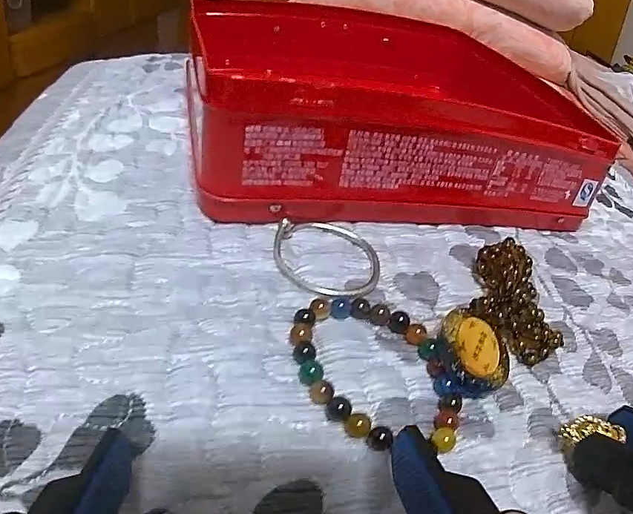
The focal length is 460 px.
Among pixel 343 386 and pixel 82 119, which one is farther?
pixel 82 119

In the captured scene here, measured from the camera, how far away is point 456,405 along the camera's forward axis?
0.479 ft

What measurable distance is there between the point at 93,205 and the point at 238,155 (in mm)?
77

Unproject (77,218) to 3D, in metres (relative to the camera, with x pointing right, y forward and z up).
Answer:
(-0.108, 0.189, 0.020)

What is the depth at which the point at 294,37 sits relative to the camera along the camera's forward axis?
36.4 cm

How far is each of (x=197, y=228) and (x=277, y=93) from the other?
0.230 ft

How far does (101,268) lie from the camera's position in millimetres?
168

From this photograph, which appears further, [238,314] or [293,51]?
[293,51]

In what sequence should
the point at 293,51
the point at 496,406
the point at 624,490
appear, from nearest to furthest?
the point at 624,490 → the point at 496,406 → the point at 293,51

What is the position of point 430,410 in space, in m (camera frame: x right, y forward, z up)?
(0.040, 0.146, -0.051)

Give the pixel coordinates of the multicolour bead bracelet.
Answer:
(336, 357)

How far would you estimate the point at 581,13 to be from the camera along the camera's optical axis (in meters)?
0.78

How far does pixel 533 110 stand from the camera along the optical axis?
1.031ft

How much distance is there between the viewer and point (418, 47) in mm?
395

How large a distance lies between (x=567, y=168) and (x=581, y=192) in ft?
0.09

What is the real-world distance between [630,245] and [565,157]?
11.5 cm

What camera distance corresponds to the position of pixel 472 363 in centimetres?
15.3

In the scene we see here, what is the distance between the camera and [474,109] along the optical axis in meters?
0.19
